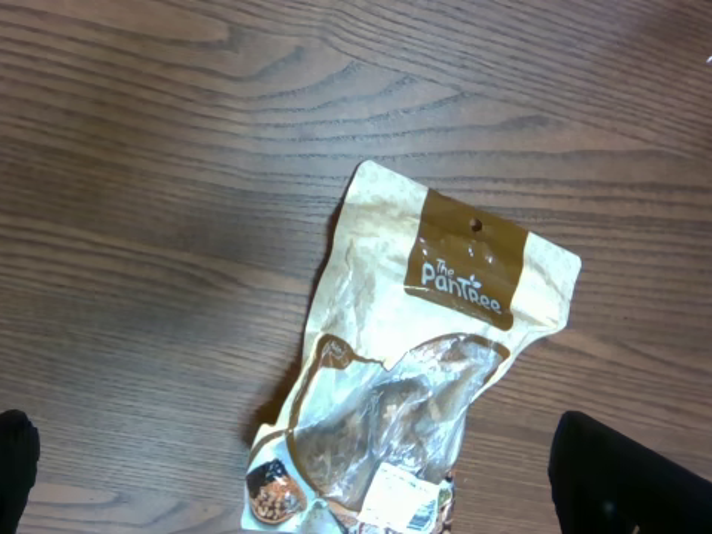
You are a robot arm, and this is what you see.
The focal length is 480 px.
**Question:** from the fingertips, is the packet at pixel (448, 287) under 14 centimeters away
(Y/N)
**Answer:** N

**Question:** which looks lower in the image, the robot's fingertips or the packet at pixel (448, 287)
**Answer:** the robot's fingertips

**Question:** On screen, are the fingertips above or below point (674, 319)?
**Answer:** below

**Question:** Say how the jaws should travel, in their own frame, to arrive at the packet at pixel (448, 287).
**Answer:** right by 9.0 centimeters, then down by 5.5 centimeters, then forward by 16.6 centimeters

